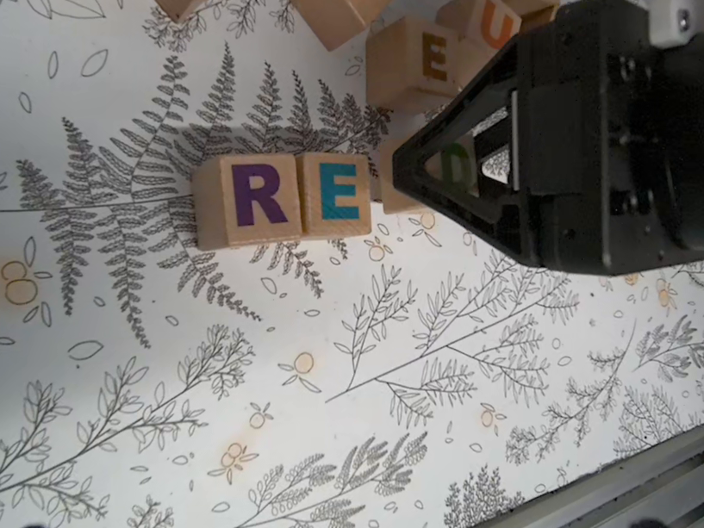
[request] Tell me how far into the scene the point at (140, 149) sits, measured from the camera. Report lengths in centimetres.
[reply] approximately 20.6 centimetres
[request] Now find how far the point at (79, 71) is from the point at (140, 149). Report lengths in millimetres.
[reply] approximately 32 millimetres
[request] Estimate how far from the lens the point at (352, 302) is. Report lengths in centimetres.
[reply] approximately 25.5 centimetres
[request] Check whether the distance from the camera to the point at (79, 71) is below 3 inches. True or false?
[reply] false
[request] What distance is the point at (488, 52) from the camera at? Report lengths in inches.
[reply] approximately 10.4 inches
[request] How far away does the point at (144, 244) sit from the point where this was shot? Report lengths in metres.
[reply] approximately 0.206 metres
